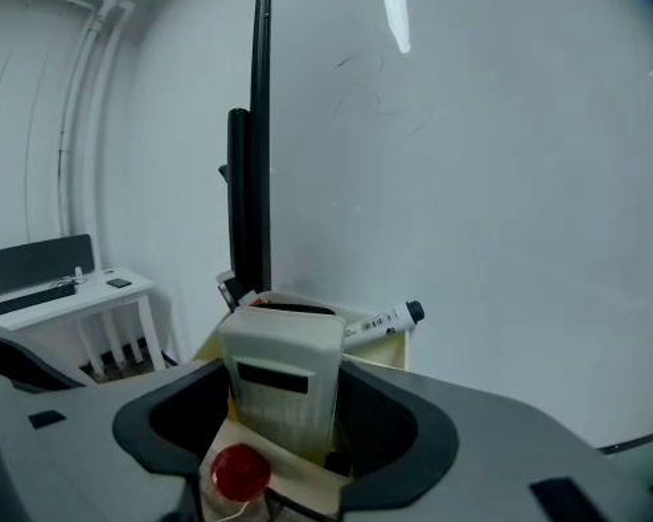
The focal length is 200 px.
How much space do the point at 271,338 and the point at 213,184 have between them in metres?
0.744

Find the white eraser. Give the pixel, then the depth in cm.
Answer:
(279, 375), 6.7 cm

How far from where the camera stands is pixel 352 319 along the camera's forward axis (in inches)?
5.83

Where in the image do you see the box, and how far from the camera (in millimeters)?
(389, 349), 122 millimeters

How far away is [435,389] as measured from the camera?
0.191 feet

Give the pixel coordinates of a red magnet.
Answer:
(241, 472)

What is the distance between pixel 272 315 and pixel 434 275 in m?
0.105

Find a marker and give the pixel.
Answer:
[384,321]

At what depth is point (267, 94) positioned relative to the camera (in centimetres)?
13.8

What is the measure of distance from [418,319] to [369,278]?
0.138ft

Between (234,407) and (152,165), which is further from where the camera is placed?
(152,165)

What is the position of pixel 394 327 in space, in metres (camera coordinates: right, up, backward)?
(0.044, -0.042, -0.125)

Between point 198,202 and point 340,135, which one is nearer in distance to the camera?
point 340,135

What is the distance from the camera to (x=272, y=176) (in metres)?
0.154

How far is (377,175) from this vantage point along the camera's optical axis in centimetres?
12.8

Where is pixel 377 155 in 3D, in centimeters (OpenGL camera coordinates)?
(3.5, 6.9, -12.5)

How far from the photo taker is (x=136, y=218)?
83.9 centimetres

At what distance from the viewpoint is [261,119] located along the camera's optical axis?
0.143 meters

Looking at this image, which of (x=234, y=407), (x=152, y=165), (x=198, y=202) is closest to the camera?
(x=234, y=407)

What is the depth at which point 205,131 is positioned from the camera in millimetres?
595

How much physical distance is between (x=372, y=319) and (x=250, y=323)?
0.087 meters
